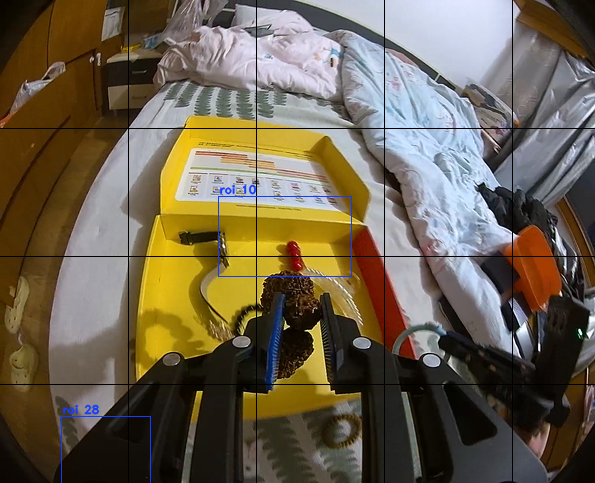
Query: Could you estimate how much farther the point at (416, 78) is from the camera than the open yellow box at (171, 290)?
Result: roughly 673 mm
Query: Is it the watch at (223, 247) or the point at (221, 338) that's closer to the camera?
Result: the point at (221, 338)
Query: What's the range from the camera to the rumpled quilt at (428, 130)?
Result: roughly 1010 mm
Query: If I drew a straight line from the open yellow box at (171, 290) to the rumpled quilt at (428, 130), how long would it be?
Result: roughly 1334 mm
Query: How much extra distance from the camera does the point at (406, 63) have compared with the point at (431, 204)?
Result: roughly 591 mm
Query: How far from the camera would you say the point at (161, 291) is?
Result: roughly 265 mm
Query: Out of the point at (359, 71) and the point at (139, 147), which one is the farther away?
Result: the point at (359, 71)
